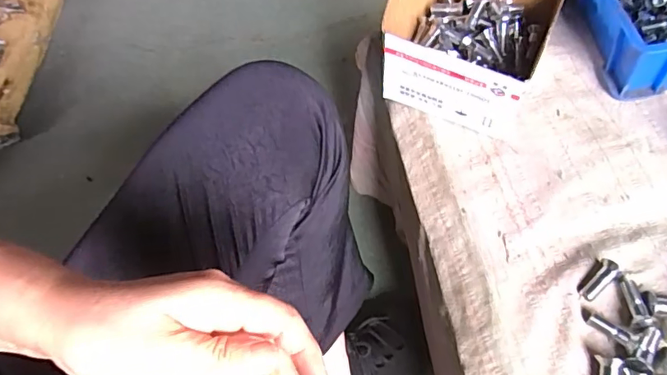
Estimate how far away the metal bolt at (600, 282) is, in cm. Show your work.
Edge pixels: (614, 262), (579, 297)
Actual size ≈ 3.8 cm
Apparent size = √((614 - 579)² + (297 - 262)²) = 49 px
Focal length ≈ 490 px
Distance from the camera = focal length · actual size / apparent size = 490 · 3.8 / 49 = 38.0 cm
